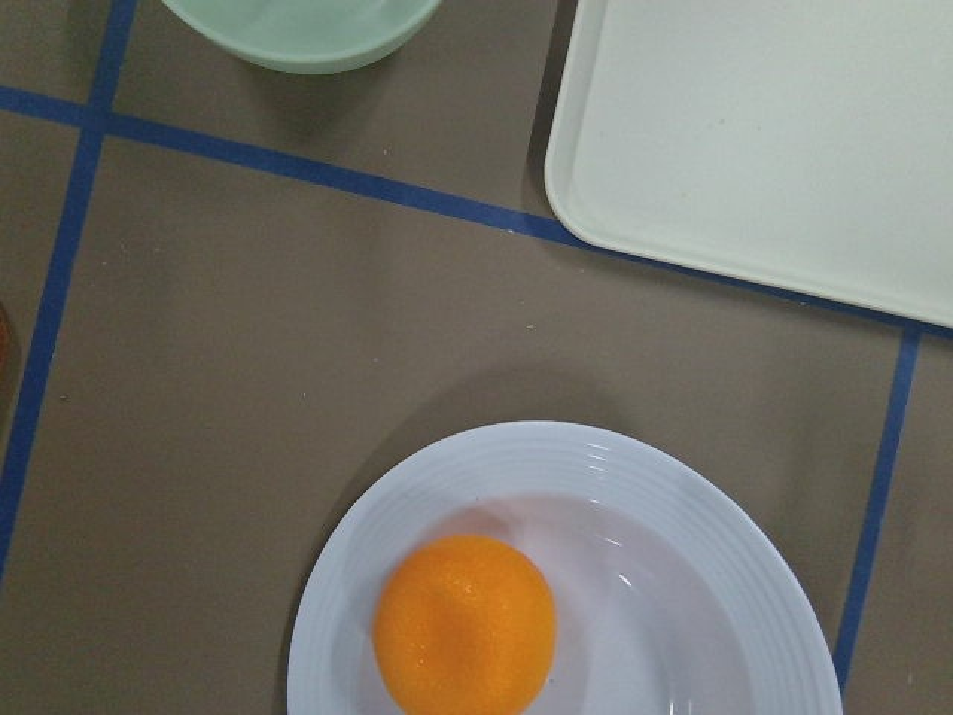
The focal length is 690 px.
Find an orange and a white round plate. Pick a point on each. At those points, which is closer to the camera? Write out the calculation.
Orange: at (465, 624), depth ≈ 29.0 cm
White round plate: at (687, 618), depth ≈ 32.8 cm
Comparison: 29.0 < 32.8
Answer: orange
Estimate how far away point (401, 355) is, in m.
0.323
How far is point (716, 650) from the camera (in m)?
0.330
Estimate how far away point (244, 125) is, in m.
0.314
